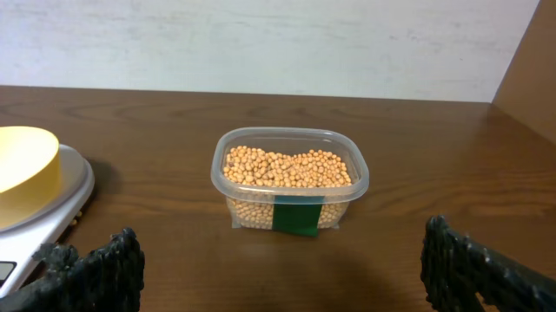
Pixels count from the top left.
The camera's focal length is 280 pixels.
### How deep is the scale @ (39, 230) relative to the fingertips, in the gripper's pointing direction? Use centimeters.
Still 13.7 centimeters.

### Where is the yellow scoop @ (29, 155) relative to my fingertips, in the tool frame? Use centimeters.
Move 25.3 centimeters to the left, 4.9 centimeters down and 18.6 centimeters forward.

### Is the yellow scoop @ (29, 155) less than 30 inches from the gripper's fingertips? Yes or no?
yes

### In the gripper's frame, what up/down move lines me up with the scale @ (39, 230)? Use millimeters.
The up/down offset of the scale @ (39, 230) from the tool axis, in gripper coordinates, is 104 millimeters down.

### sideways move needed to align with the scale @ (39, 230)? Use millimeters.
That's 224 millimeters to the left.

